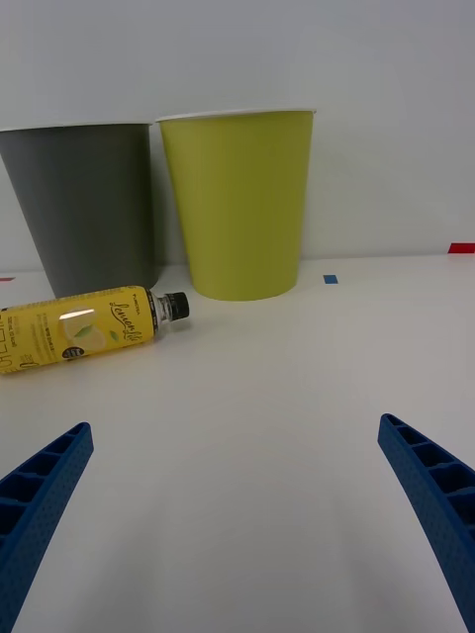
Work out how far the gray bin at (83, 209) is from the camera's viewpoint. Use a full sentence.
Answer: Measured from the camera, the gray bin at (83, 209) is 48.3 cm away.
What distance separates the yellow-labelled plastic bottle at (83, 326) from the camera? Use a full sentence.
Answer: Measured from the camera, the yellow-labelled plastic bottle at (83, 326) is 38.5 cm away.
What's the range from the camera to the light green bin at (238, 209)? Use a full sentence.
Answer: The picture puts the light green bin at (238, 209) at a depth of 47.2 cm.
Which of these two is further from the camera: pixel (196, 162), pixel (199, 67)? Use a full sentence.
Answer: Looking at pixel (196, 162) and pixel (199, 67), the one further back is pixel (199, 67).
At what distance from the camera does pixel (279, 281) appear? Use a full sentence.
Answer: Pixel (279, 281) has a depth from the camera of 53.9 cm.
